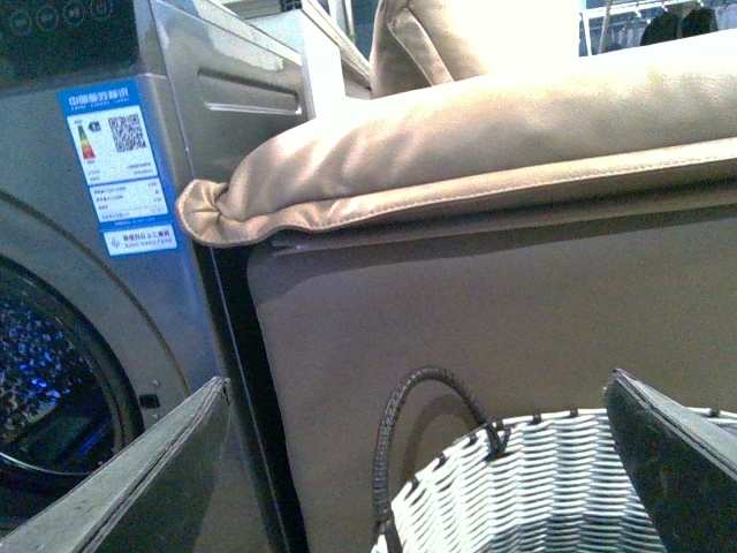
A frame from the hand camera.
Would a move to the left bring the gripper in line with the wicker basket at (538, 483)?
no
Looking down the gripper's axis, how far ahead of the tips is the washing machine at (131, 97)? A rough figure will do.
29 centimetres
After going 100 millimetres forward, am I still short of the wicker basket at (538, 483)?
yes
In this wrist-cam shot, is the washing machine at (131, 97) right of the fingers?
no
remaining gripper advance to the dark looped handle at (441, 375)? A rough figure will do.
21 centimetres
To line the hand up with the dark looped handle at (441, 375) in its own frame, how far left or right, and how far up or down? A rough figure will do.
5 centimetres right; 18 centimetres down
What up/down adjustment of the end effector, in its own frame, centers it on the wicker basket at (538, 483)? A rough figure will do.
31 centimetres down
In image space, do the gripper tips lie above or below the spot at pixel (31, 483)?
above
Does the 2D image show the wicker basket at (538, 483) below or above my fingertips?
below
